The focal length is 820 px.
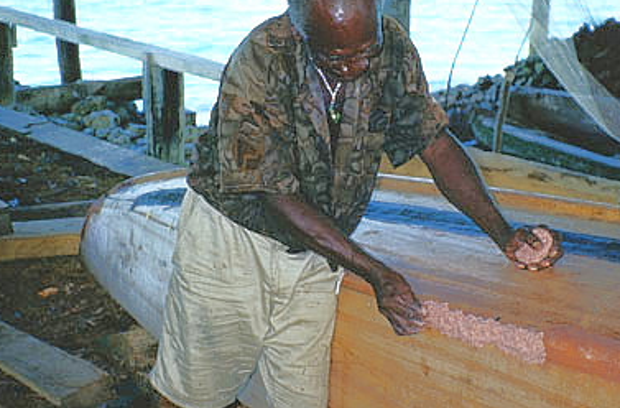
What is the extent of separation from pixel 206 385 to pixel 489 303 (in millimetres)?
813

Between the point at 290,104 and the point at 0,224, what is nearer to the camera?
the point at 290,104

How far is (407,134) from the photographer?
2270 mm

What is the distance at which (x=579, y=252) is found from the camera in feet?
8.53

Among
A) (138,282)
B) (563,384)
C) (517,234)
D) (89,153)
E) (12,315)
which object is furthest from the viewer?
(89,153)

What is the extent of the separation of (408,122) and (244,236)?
1.80 feet

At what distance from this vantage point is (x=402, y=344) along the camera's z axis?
2.31 m

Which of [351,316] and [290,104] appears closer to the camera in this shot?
[290,104]

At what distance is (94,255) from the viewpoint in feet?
12.3

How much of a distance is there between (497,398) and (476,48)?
2198cm

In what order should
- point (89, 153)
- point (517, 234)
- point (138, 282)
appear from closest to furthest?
1. point (517, 234)
2. point (138, 282)
3. point (89, 153)

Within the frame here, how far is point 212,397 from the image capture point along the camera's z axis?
2.32m

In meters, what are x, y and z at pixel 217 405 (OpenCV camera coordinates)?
(-0.26, 0.57, 2.34)

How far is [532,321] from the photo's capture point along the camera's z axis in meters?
2.06

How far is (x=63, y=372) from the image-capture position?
10.5 ft

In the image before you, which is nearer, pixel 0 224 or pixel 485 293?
pixel 485 293

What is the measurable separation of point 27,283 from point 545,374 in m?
3.08

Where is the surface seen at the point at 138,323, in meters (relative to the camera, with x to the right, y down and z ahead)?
(-0.75, 0.53, 3.69)

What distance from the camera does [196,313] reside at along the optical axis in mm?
2255

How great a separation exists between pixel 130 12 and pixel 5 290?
29.6 metres

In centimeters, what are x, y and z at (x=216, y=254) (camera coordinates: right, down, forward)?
(-25, 13, 222)

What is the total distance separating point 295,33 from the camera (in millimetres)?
2017

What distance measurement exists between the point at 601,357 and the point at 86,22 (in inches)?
1139
